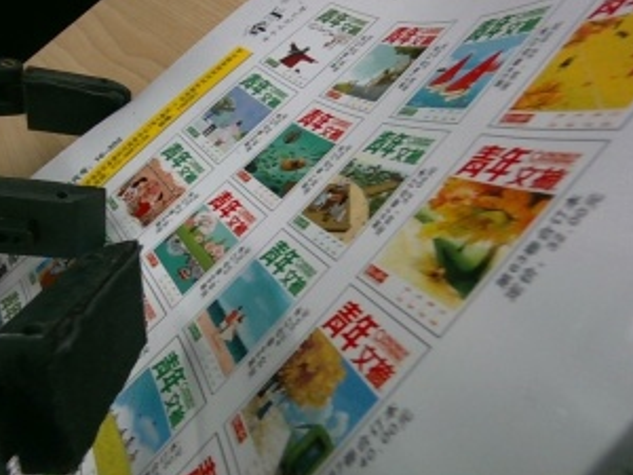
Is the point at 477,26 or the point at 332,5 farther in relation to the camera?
the point at 332,5

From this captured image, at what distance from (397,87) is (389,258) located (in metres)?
0.053

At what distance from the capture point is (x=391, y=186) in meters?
0.111

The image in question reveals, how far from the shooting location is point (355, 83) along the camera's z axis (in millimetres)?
134

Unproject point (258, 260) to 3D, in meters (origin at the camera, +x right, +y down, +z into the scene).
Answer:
(-0.015, 0.006, 0.114)

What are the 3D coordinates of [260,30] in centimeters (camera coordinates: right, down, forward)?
(-2.0, -7.4, 16.3)

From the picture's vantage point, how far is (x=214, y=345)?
0.106 m

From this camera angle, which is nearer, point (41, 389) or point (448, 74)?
point (41, 389)

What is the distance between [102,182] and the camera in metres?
0.152

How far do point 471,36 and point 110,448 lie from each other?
5.41 inches

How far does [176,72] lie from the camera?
16.8cm

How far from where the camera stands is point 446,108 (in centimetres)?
11.7

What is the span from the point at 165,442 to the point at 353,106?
97mm

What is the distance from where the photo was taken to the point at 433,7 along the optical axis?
0.452 ft

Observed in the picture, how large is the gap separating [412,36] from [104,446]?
13.5 centimetres

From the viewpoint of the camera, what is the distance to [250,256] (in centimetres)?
11.5

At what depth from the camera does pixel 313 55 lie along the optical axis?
0.482 ft

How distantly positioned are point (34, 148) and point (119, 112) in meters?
0.082

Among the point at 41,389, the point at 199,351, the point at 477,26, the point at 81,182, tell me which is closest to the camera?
the point at 41,389

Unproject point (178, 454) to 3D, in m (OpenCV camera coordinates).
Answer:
(-0.029, 0.046, 0.094)

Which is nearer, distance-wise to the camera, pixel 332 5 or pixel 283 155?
pixel 283 155

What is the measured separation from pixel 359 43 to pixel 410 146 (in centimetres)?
4.7

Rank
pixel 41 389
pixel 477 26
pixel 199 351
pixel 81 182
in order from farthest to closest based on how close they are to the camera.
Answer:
pixel 81 182
pixel 477 26
pixel 199 351
pixel 41 389
